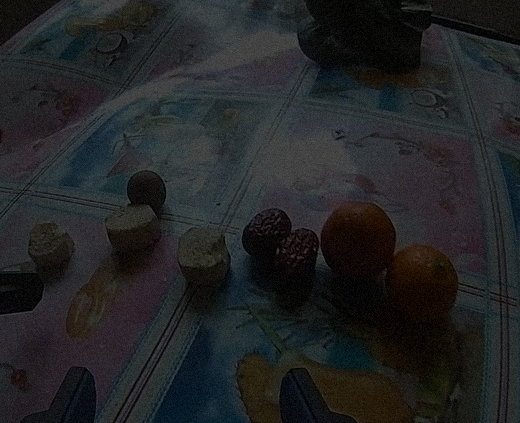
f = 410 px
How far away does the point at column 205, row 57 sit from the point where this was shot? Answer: 382mm
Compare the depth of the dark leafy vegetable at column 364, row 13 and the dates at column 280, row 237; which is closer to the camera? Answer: the dates
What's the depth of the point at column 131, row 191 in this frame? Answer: 218mm
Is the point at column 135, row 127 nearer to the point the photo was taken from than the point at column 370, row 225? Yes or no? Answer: no
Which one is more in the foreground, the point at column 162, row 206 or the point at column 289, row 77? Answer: the point at column 162, row 206
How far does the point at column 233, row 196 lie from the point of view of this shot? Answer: 233mm
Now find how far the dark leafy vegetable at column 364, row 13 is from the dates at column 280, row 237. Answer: 268mm
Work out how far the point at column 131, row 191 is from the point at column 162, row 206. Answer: 21mm
